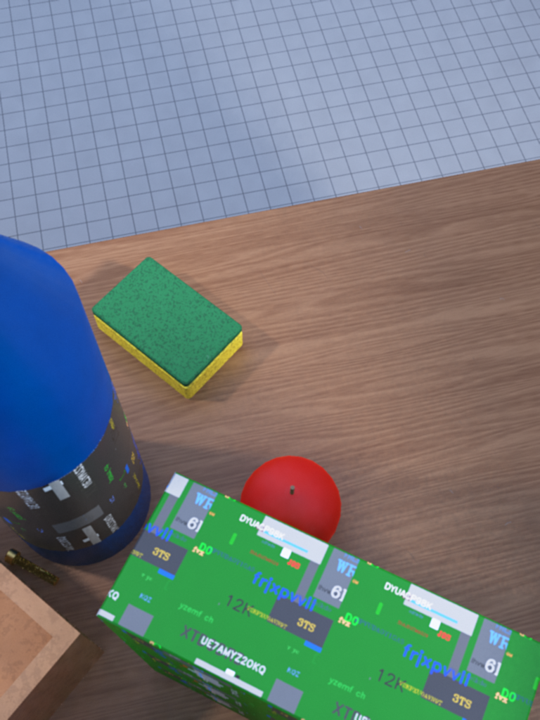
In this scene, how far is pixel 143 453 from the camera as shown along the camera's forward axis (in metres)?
0.556

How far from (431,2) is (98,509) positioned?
151.2cm

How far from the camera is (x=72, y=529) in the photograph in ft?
1.483

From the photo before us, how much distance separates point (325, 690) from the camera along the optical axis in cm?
30.8

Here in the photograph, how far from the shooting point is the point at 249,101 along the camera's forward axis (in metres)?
1.546

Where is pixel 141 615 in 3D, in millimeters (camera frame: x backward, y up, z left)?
(-320, -98, 49)

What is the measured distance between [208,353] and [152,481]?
92 millimetres

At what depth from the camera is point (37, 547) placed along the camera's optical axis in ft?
1.610

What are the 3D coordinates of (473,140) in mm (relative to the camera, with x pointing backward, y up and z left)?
(-1509, 396, -368)

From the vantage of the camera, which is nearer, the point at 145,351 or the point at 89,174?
the point at 145,351

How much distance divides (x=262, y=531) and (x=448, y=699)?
9.3cm

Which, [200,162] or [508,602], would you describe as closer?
[508,602]

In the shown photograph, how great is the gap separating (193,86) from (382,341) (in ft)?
3.643

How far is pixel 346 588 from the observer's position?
32.5 centimetres

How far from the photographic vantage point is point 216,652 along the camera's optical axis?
1.030 feet

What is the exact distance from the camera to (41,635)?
50.1 cm

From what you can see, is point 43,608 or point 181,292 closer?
point 43,608
